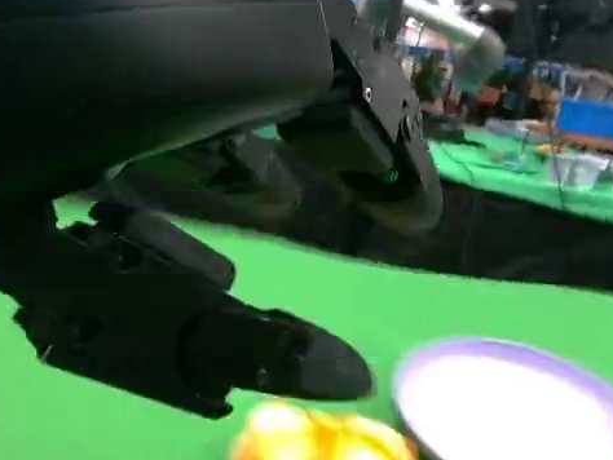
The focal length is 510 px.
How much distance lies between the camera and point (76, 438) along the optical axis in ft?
1.096

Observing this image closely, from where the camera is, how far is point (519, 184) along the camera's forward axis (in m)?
0.962

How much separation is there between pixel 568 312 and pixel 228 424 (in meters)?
0.427

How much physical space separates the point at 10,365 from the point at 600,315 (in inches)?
23.49

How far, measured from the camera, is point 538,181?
97.4 cm

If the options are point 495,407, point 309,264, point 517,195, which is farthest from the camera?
point 517,195

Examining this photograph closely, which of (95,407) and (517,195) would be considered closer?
(95,407)

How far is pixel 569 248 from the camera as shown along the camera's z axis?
100.3cm

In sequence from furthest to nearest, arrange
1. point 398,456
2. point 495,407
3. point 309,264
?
1. point 309,264
2. point 495,407
3. point 398,456

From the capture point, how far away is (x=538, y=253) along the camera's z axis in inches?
39.55

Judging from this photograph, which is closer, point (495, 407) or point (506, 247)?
point (495, 407)

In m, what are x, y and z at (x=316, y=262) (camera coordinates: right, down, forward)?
(0.013, 0.044, 0.675)

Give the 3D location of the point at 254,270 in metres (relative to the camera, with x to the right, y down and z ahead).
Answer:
(-0.064, 0.050, 0.634)

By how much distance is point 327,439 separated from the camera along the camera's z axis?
0.906 ft

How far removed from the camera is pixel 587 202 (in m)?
0.966

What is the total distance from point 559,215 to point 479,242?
6.68 inches

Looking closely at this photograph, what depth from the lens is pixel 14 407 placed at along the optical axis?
0.360 meters

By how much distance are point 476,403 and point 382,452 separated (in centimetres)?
14.3

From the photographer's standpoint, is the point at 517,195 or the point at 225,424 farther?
the point at 517,195

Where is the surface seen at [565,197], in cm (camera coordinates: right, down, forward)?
(51.0, -6.5, 96.7)

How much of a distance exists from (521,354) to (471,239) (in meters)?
0.586

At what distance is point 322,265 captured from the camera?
26.22 inches

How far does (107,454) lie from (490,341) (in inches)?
12.22
